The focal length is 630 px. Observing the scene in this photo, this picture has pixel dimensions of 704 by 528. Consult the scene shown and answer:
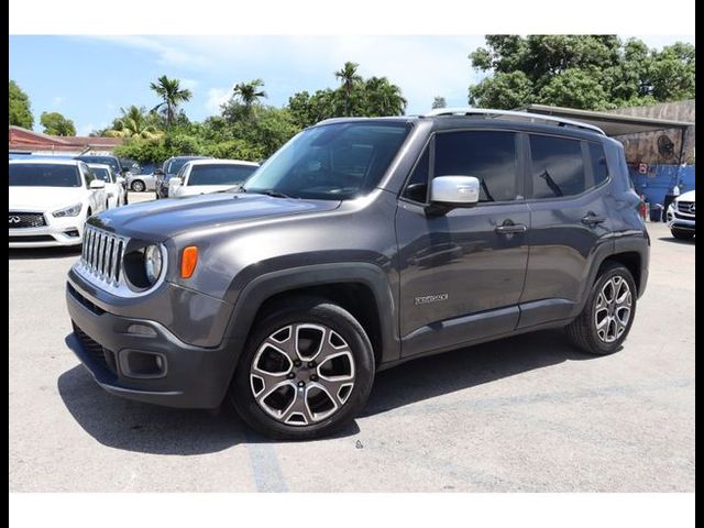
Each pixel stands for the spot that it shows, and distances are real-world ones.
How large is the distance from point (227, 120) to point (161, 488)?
5683cm

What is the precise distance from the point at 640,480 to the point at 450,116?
2.40 m

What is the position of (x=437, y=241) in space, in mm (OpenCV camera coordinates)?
(512, -136, 3803)

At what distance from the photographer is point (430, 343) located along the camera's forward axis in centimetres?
387

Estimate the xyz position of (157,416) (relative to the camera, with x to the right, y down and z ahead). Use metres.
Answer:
(-1.13, 0.89, 3.69)

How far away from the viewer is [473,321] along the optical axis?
13.3ft

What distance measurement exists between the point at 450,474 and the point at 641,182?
788 inches

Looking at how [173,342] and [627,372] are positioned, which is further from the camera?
[627,372]

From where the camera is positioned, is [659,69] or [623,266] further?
[659,69]

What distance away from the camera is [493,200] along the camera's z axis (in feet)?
13.9

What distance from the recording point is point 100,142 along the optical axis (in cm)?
5953

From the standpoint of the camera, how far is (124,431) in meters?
3.48

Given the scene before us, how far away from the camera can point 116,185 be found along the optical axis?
16031 mm

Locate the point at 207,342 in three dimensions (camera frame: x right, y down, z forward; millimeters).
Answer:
(-713, 388, 3119)

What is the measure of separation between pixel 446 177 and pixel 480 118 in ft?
2.66

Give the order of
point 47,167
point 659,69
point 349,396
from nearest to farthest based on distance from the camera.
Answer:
point 349,396
point 47,167
point 659,69

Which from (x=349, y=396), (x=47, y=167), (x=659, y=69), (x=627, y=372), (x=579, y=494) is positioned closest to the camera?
(x=579, y=494)

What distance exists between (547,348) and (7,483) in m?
4.09

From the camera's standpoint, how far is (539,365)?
16.1 ft

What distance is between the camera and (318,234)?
3.39 metres

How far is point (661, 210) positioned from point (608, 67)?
17.5 metres

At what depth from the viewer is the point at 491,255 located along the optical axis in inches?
161

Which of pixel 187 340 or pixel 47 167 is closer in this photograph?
pixel 187 340
